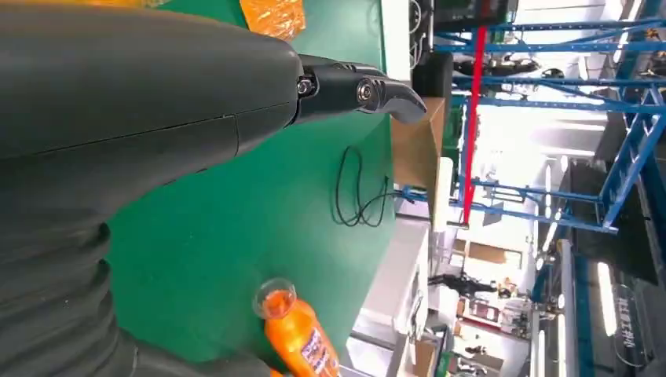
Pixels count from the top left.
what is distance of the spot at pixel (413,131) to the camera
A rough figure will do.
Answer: 95 cm
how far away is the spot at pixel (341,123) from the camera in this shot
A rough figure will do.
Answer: 68 cm
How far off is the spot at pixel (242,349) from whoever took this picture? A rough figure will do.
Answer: 48 cm
